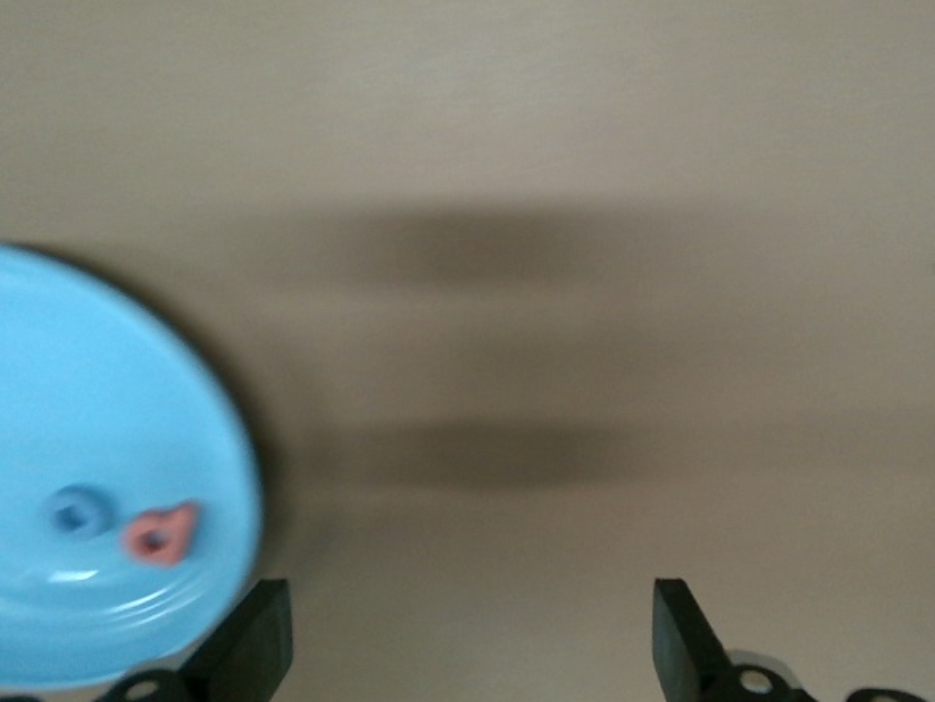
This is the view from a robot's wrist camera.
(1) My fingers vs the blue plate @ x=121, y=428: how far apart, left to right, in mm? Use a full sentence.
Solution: The TCP must translate sideways to align with the blue plate @ x=121, y=428, by 154 mm to the left.
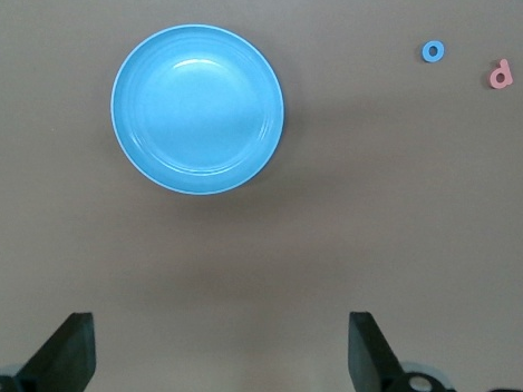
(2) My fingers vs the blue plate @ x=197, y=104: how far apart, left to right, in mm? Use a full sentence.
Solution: The TCP must translate sideways to align with the blue plate @ x=197, y=104, by 52 mm to the left.
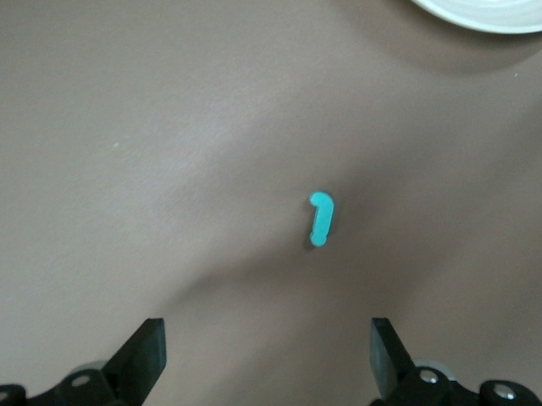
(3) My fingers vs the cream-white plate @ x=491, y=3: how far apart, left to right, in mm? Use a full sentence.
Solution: The TCP must translate sideways to align with the cream-white plate @ x=491, y=3, by 133 mm to the right.
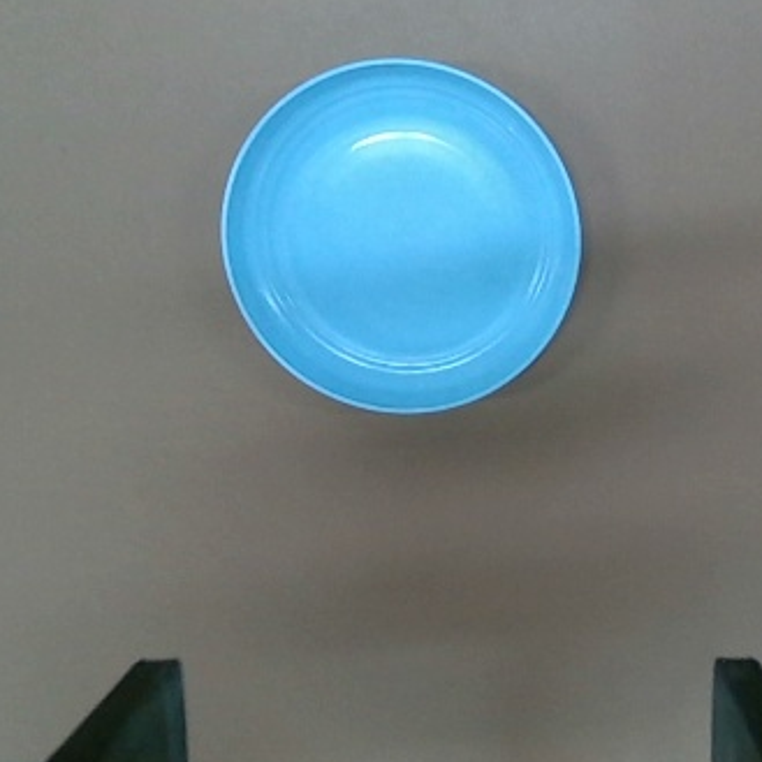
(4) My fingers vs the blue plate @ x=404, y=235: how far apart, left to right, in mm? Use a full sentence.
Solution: The TCP must translate sideways to align with the blue plate @ x=404, y=235, by 49 mm to the left.
